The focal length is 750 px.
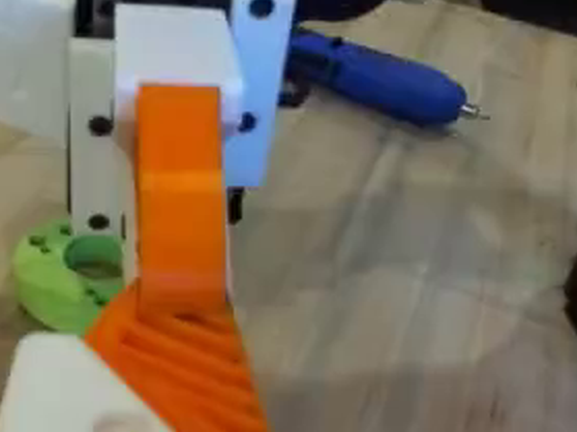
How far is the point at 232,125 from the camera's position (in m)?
0.184

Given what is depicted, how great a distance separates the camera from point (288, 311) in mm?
424

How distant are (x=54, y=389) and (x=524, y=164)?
1.889 ft

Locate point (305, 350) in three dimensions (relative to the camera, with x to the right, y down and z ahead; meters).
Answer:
(0.008, 0.072, 0.402)

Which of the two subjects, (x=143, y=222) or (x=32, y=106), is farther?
(x=32, y=106)

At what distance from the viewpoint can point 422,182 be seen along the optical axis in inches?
22.68

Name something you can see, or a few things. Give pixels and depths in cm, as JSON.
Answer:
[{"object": "wedge", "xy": [183, 182], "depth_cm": 15.4}, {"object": "holder", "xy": [48, 286], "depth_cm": 37.1}]

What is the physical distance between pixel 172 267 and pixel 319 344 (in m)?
0.277

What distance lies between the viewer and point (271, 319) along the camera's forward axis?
41.7 centimetres

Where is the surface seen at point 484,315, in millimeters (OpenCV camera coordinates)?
(117, 60, 462)

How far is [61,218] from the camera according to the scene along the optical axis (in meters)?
0.450

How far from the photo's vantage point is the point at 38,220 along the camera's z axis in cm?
44.3

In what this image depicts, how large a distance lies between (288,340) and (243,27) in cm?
21.9

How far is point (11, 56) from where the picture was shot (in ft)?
0.847

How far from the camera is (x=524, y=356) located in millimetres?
437

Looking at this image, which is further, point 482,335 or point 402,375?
point 482,335

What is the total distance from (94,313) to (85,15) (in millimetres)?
178

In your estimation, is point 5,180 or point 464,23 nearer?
point 5,180
